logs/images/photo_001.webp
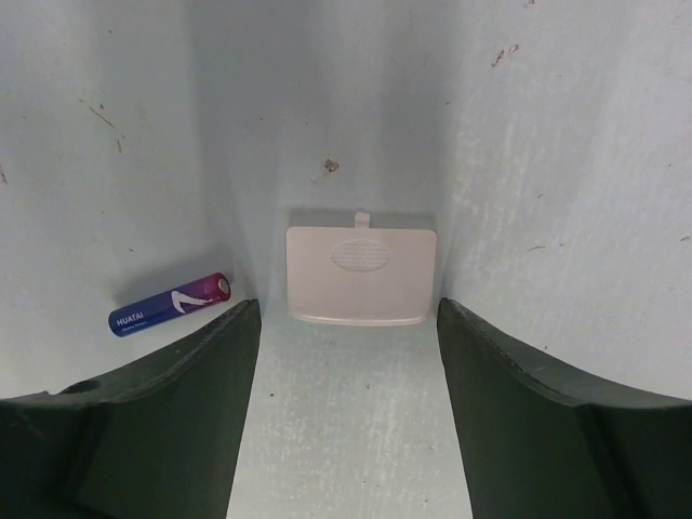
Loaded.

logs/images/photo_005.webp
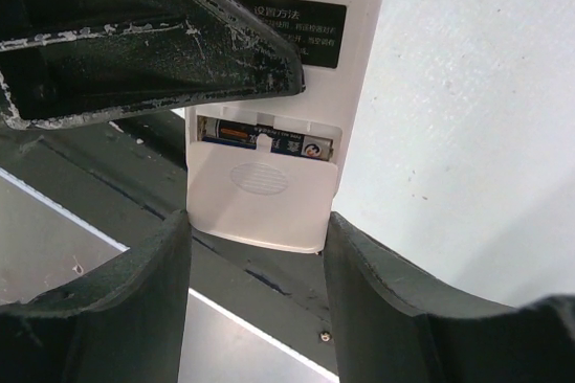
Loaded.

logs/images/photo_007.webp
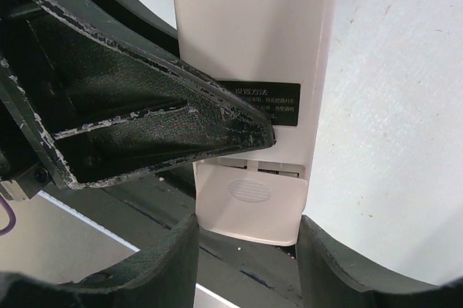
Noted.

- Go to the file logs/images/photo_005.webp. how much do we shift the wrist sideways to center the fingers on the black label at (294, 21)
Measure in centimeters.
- 1.0 cm right.
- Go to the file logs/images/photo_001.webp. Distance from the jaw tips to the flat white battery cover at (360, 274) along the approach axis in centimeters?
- Around 0.8 cm.
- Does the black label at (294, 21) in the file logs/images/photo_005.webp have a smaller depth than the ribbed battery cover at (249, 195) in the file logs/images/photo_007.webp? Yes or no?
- Yes.
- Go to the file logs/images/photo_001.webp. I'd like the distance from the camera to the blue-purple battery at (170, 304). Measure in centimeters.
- Around 14.1 cm.
